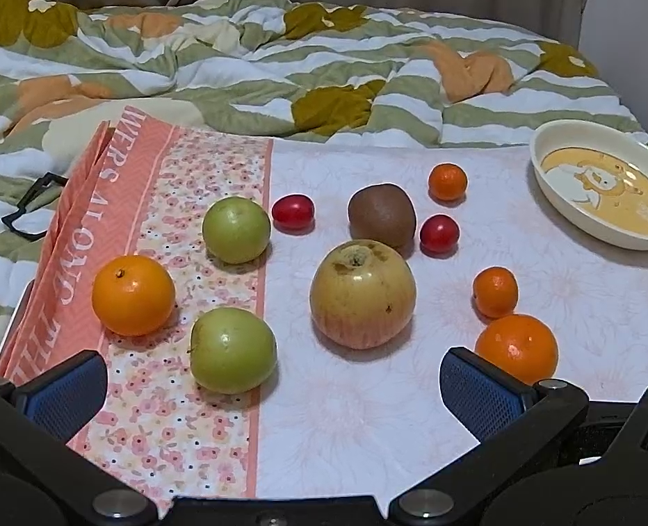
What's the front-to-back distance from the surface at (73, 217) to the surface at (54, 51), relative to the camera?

About 534 mm

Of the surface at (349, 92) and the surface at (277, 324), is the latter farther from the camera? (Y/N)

N

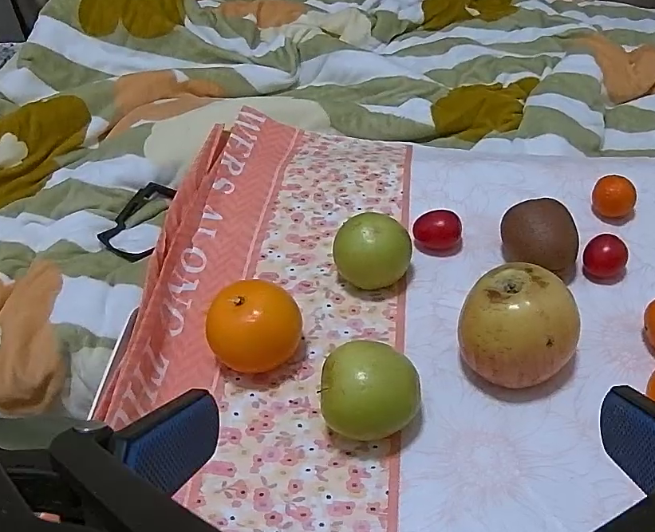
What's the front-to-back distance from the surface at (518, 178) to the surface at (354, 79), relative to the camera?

About 516 mm

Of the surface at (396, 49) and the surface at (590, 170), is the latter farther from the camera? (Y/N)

N

